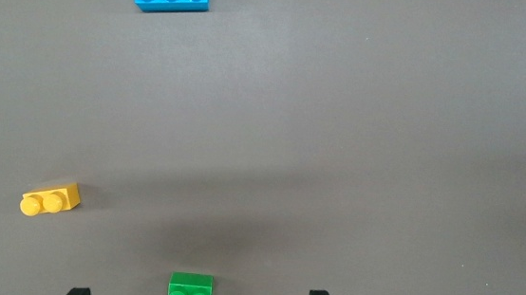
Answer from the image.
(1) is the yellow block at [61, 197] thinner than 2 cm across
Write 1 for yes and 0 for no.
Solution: 0
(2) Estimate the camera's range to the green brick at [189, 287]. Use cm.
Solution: The depth of the green brick at [189, 287] is 53.2 cm.
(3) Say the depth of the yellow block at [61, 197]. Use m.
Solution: The range from the camera to the yellow block at [61, 197] is 0.502 m.
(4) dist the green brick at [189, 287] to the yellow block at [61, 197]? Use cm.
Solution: Going straight from the green brick at [189, 287] to the yellow block at [61, 197] covers 22.0 cm.
